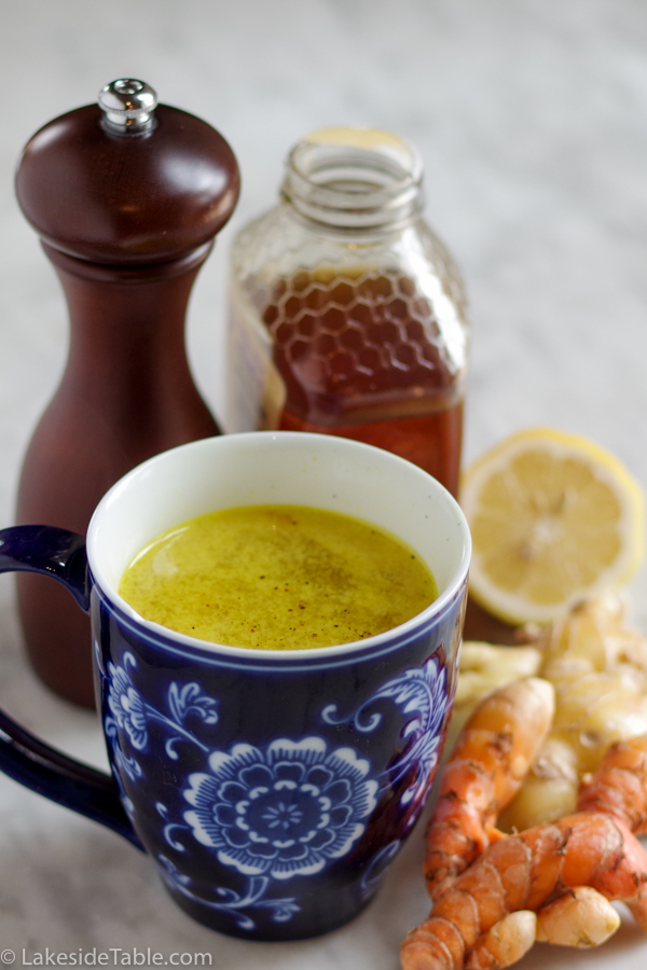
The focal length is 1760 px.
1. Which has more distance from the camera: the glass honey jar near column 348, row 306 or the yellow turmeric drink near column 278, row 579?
The glass honey jar.
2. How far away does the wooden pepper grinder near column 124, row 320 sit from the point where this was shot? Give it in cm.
~48.0 cm.
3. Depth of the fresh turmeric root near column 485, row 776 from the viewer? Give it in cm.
~49.6 cm.
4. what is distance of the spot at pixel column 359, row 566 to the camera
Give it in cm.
~46.5 cm.
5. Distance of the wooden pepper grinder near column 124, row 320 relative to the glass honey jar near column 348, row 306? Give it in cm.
~8.4 cm.
